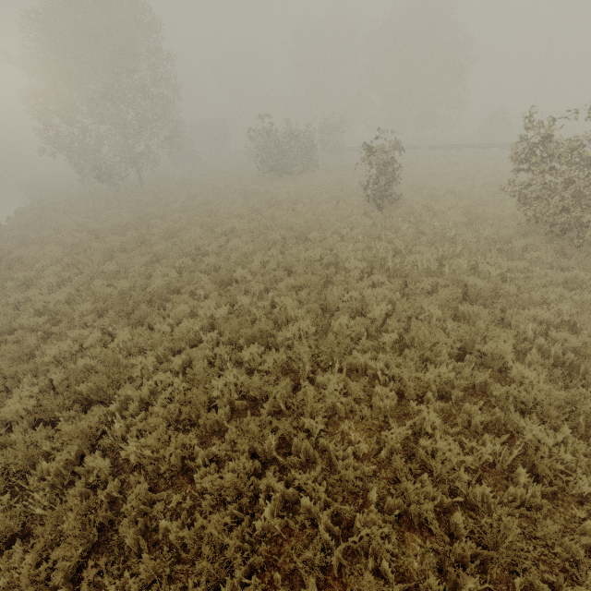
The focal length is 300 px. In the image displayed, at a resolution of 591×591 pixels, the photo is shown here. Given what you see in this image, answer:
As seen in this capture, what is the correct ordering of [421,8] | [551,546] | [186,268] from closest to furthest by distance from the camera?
[551,546] → [186,268] → [421,8]

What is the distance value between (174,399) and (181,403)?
14cm

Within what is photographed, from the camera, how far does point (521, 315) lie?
6.25 metres

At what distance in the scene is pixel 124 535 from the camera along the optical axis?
377cm

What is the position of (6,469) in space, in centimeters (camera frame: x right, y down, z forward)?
(-447, 270, 458)

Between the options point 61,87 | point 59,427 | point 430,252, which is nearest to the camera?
point 59,427

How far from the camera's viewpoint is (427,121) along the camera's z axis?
34.3 metres

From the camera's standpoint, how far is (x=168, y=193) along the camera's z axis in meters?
23.0

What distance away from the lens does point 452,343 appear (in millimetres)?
5801

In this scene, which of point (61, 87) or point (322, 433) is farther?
point (61, 87)

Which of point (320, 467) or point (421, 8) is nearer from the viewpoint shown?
point (320, 467)

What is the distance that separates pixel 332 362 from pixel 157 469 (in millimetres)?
3570

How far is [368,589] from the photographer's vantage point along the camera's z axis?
323 cm

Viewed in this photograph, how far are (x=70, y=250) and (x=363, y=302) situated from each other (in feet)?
46.2

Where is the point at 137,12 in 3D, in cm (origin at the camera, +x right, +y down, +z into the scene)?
(-1165, -2082, 2173)

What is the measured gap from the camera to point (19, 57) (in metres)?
21.2

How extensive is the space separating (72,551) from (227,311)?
5.53m

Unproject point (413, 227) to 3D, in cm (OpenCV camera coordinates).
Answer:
(466, -269, 1170)

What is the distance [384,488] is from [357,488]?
0.43m

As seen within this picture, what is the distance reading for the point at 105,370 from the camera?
6.00 meters

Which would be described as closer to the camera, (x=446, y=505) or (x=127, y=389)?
(x=446, y=505)

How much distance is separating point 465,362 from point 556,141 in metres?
7.58
